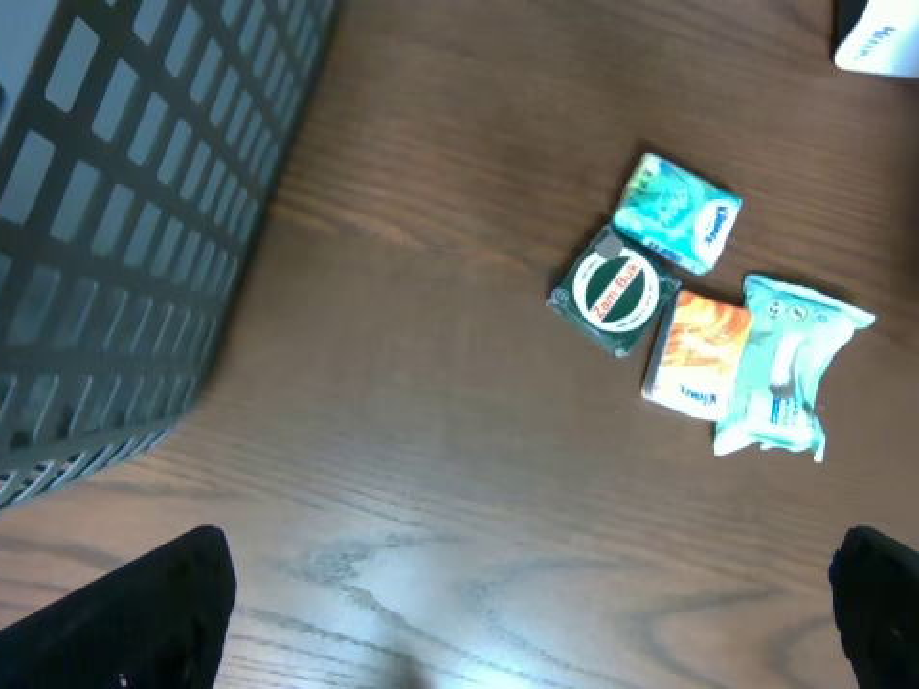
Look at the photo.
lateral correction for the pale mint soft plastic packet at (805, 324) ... Right: 18 cm.
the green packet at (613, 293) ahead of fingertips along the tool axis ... 31 cm.
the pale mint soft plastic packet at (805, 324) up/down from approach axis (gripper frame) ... Down: 9 cm.
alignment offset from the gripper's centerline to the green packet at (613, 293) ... Right: 6 cm; down: 8 cm.
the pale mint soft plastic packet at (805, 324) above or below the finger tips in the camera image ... Above.
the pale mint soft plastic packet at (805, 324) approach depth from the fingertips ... 29 cm.
